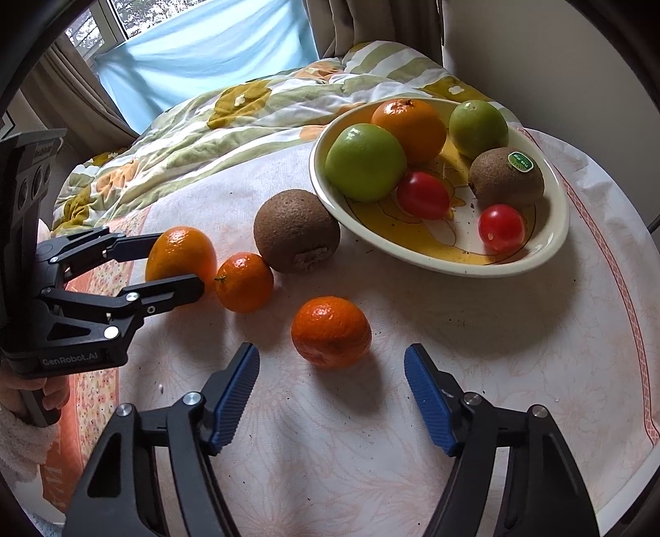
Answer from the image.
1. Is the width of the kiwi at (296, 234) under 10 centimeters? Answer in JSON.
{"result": true}
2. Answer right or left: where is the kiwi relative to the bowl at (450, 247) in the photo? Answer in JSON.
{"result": "left"}
